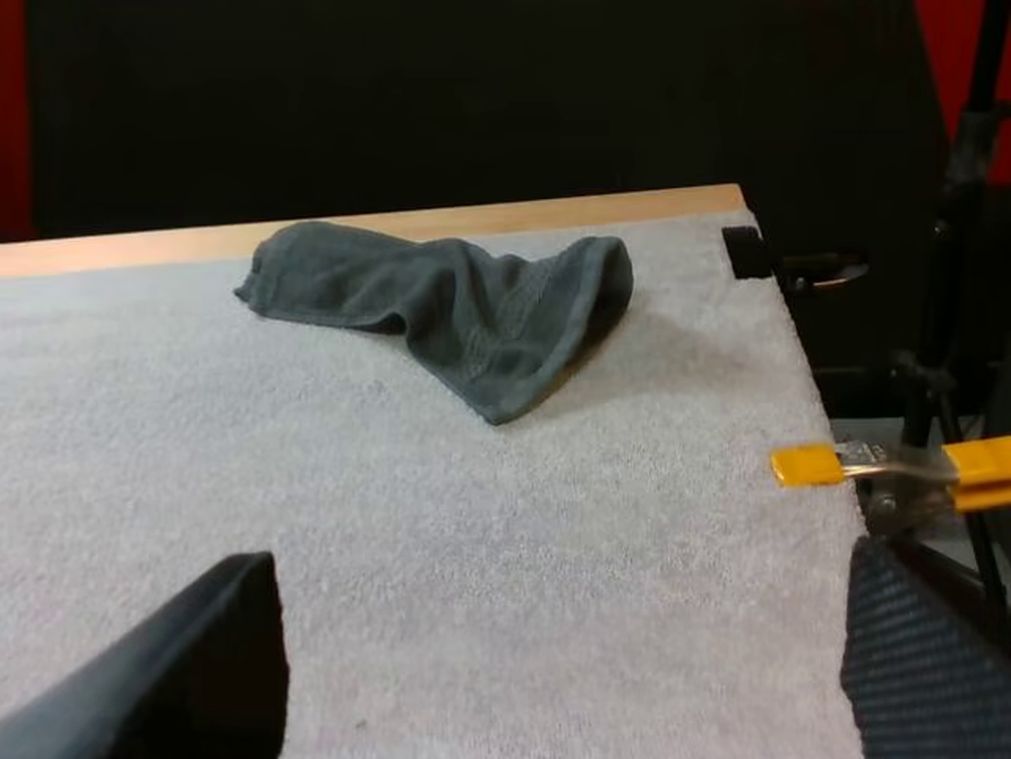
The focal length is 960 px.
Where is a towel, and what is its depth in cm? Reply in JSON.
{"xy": [496, 324], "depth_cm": 59.3}
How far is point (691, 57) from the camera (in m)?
1.225
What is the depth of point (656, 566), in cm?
45.5
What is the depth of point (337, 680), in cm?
42.3
